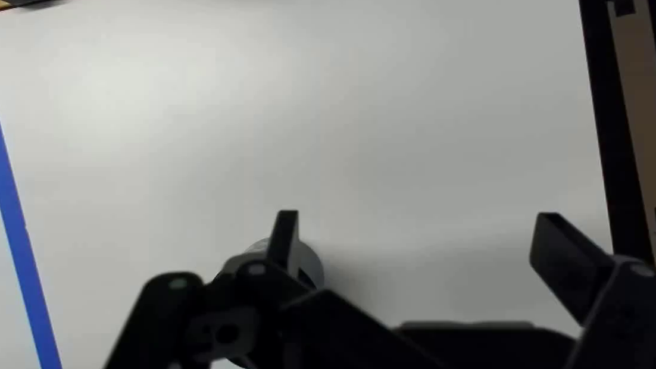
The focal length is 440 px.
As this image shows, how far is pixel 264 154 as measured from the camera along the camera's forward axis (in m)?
0.450

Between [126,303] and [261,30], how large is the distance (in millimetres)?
324

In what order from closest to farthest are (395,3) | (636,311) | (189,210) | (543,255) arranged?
(636,311) → (543,255) → (395,3) → (189,210)

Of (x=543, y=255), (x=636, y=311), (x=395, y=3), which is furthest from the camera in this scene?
(x=395, y=3)

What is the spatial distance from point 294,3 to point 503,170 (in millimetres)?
267

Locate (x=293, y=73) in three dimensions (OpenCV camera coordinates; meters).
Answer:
(-0.034, -0.112, 0.438)

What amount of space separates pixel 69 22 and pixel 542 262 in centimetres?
48.1

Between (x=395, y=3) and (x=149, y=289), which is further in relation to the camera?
(x=395, y=3)

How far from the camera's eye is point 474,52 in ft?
1.398

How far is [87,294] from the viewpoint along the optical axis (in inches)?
18.84

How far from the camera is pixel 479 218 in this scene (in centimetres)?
44.6

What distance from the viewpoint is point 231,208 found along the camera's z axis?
45.9 cm

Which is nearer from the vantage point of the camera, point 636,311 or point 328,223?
point 636,311

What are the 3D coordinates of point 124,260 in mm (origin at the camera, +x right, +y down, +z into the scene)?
(-218, 82, 472)

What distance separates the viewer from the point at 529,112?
1.413ft

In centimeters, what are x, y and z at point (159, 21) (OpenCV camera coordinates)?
(-16.9, -16.3, 43.7)

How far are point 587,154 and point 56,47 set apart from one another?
0.544 meters

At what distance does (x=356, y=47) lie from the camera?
1.415ft

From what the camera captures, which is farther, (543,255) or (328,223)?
(328,223)

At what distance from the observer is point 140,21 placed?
0.438 meters

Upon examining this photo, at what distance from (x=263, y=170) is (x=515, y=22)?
11.37 inches

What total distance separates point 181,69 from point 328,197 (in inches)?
7.79

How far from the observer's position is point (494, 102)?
0.431m
